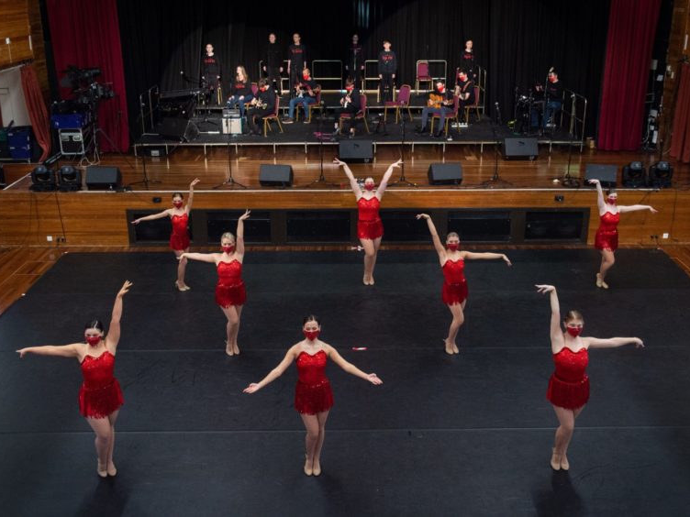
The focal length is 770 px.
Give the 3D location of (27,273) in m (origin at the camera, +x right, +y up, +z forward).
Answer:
(-4.48, -0.21, 10.86)

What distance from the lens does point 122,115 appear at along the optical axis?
14.3 metres

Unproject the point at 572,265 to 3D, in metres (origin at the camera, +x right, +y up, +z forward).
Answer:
(3.20, -0.10, 10.85)

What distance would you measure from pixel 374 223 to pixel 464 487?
4181 millimetres

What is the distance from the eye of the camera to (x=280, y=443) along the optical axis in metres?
6.73

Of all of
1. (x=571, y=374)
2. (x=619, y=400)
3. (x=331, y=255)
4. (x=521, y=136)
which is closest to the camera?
(x=571, y=374)

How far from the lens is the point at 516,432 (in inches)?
270

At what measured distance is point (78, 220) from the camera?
11.8 metres

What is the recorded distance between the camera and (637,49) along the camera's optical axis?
45.7 feet

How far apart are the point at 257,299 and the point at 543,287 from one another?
4674mm

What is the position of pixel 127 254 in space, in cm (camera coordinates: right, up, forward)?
(-325, 6, 1151)

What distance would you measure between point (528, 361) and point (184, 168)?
7.45 m

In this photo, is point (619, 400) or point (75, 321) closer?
point (619, 400)

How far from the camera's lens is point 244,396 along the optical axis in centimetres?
751

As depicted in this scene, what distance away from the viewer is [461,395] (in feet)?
24.6

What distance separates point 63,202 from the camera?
11708 mm

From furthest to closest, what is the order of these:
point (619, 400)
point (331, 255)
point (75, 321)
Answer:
point (331, 255)
point (75, 321)
point (619, 400)

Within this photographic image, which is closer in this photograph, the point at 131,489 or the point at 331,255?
the point at 131,489

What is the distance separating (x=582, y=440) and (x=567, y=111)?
10528 millimetres

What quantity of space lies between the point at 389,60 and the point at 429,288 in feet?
23.7

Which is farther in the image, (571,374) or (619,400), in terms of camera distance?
(619,400)

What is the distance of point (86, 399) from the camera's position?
5.83 metres

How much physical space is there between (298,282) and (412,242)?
2.28 m
